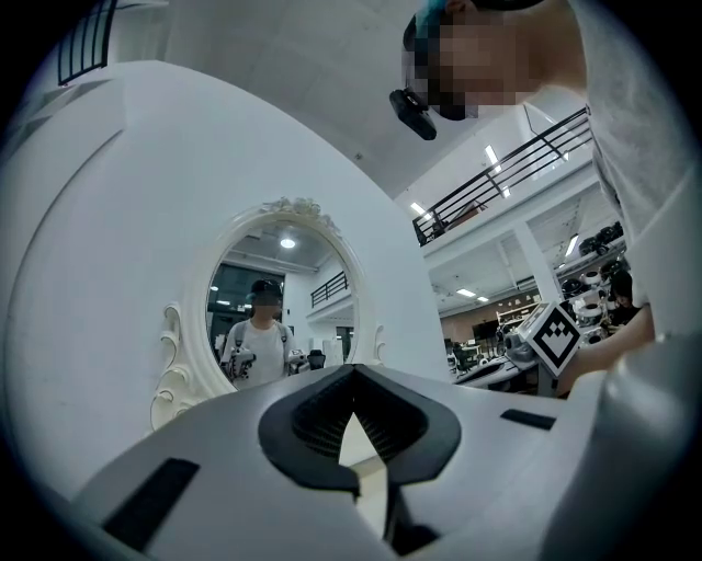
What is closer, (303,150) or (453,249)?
(303,150)

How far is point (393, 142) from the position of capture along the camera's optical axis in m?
3.209

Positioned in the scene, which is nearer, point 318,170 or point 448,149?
point 318,170

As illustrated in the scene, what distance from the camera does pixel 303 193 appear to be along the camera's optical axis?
0.606m

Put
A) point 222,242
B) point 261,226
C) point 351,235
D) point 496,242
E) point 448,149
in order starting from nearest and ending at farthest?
point 222,242
point 261,226
point 351,235
point 496,242
point 448,149

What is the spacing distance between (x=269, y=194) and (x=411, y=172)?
454.8 centimetres

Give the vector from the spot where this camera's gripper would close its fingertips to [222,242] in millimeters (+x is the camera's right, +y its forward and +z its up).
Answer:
(-341, 253, 155)

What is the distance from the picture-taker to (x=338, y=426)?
8.0 cm

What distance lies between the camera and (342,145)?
131.72 inches

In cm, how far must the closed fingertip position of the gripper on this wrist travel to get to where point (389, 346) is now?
52.4

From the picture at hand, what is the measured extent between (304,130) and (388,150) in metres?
3.566

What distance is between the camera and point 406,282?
2.772 ft

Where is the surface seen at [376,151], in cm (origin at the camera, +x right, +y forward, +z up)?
(66.0, 343.9, 321.1)

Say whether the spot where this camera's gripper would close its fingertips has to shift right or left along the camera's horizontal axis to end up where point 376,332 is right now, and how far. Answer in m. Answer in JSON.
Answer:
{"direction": "right", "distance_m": 0.085}

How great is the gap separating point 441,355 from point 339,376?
983 millimetres

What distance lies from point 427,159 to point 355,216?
13.917 feet

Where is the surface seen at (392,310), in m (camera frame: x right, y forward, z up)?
(0.174, 0.665, -0.121)

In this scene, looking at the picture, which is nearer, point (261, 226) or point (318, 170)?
point (261, 226)

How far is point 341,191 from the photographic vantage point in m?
0.792

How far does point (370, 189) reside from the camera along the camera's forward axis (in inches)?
41.27

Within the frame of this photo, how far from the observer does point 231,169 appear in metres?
0.457

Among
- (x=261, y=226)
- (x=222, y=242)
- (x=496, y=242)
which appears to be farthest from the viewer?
(x=496, y=242)

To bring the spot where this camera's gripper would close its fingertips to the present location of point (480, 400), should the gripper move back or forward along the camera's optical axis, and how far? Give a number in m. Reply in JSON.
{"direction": "back", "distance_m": 0.061}

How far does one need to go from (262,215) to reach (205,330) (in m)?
0.355

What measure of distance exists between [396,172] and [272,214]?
14.811 feet

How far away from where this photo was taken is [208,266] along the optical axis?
33.4cm

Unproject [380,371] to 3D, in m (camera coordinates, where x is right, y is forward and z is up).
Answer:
(0.019, 0.096, -0.057)
